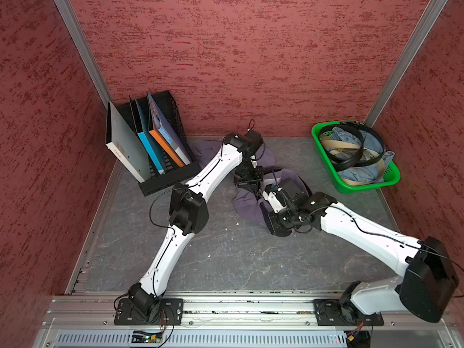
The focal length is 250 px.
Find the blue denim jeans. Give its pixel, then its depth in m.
(366, 148), 1.033 m
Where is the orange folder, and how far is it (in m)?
(161, 143), 0.894 m
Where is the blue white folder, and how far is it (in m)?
(168, 128), 1.100 m
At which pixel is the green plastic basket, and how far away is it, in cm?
(354, 158), 97.7 cm
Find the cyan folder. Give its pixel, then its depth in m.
(142, 129), 0.822 m
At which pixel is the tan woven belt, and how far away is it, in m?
(327, 140), 1.143 m
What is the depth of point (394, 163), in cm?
101.1
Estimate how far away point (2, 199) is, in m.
0.603
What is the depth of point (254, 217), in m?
0.953
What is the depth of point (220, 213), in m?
0.971
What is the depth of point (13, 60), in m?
0.630
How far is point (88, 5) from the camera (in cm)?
80.7
